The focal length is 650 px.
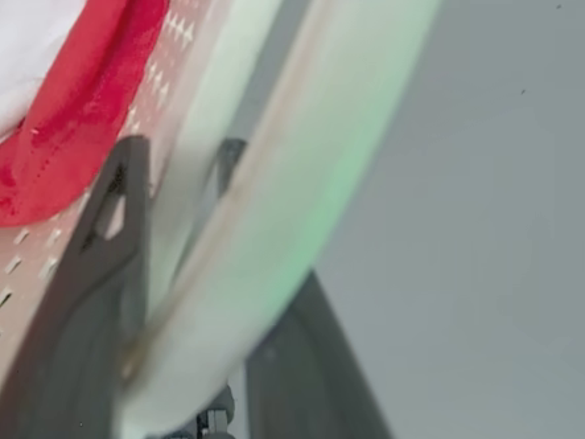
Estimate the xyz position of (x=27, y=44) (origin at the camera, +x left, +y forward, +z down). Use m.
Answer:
(0.070, 0.159, -0.045)

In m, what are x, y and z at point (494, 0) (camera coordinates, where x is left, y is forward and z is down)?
(-0.123, 0.412, -0.135)

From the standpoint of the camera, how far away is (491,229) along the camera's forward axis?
0.44 metres

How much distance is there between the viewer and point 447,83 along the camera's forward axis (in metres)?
0.42

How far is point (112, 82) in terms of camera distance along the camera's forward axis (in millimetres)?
161

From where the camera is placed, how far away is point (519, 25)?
1.376ft

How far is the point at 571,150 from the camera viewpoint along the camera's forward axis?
1.460 feet

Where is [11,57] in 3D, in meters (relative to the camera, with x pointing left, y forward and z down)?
(0.074, 0.159, -0.042)

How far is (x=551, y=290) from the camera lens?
17.68 inches

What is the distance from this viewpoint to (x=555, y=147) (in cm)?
44.2

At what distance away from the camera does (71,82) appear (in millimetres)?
154

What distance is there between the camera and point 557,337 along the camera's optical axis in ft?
1.49
